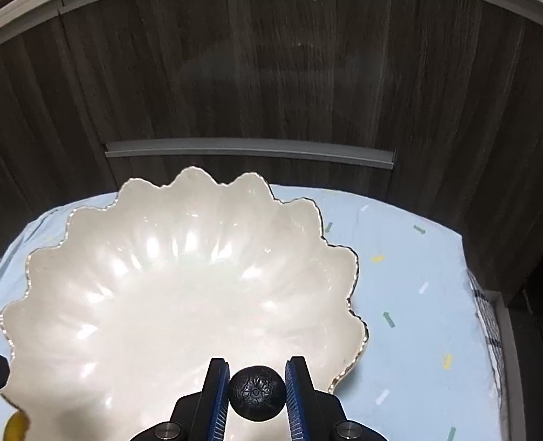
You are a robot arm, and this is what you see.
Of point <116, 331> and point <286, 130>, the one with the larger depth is point <286, 130>.
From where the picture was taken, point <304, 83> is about 50 cm away.
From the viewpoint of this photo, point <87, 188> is 73 cm away.
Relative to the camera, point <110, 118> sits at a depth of 59 cm.
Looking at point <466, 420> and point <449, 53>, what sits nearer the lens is point <466, 420>.
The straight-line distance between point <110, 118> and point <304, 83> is 38 cm.
